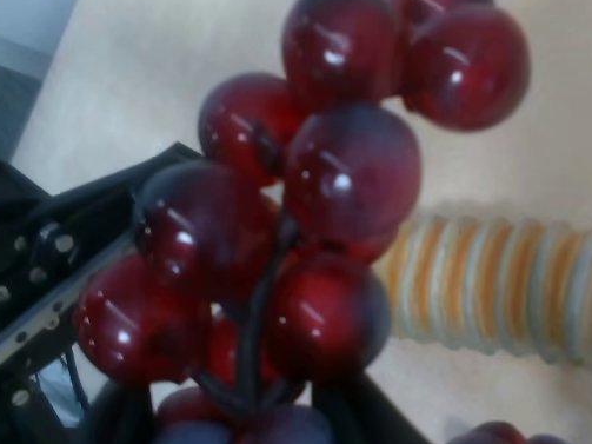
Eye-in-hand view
### For the point at [44, 132] and the point at [529, 336], whose distance to the camera is larger?
The point at [44, 132]

### For the point at [533, 163] and the point at [126, 98], whose distance to the camera is larger?
The point at [126, 98]

### For the point at [461, 382] and the point at [586, 225], whose distance to the camera is larger?
The point at [461, 382]

### I'd like to know the distance between the point at [529, 336] and the point at [126, 98]. Round it.
30 cm

### I want to know how far the point at [421, 247] is from the camera. Round it.
27 cm

